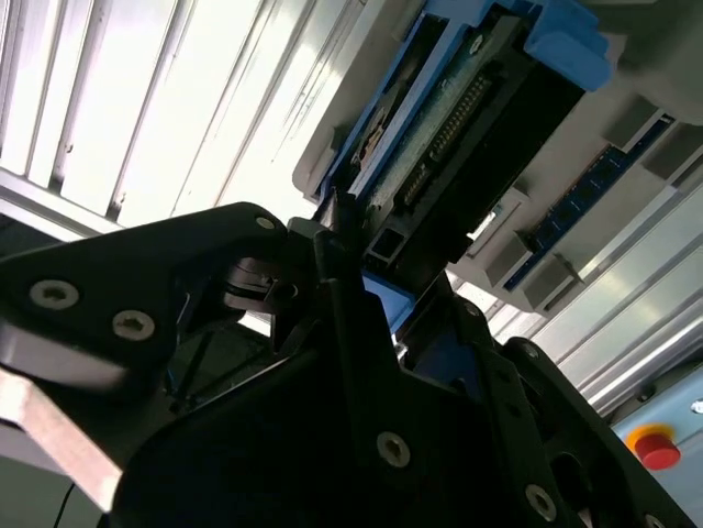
Query: In three-dimensional space, how far apart are point (342, 255) and the disk at (461, 121)? I need it in metres. Digits only.
Result: 0.043
Query: Depth estimate for the red button at (657, 449), please. I need it in metres. Digits only.
Result: 0.341
Query: How far is the red button at (657, 449) located from point (314, 260)? I need it in metres. Digits only.
Result: 0.373
Query: Let me know the depth of the disk at (461, 121). I need it in metres. Digits only.
Result: 0.102
Query: Quick one: depth of point (470, 190)? I need it in metres. Digits only.
Result: 0.106
Query: Which is further off, point (342, 255) or point (365, 171)?
Result: point (365, 171)
Query: What's the depth of point (605, 130) in this frame? I need it in metres. Digits only.
Result: 0.256
Query: How far back from the lens is point (588, 452)? I need it in metres. Digits only.
Result: 0.094
